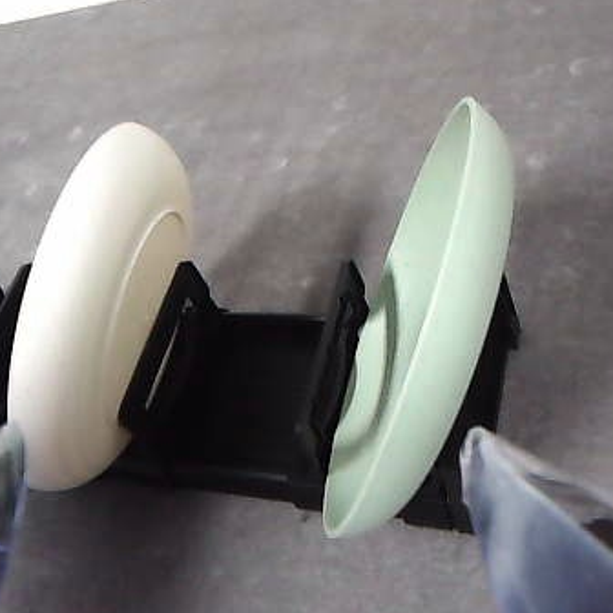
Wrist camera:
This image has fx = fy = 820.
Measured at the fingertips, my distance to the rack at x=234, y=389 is 36.3 cm.
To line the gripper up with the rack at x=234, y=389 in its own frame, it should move 0.7 cm left and 16.0 cm down.
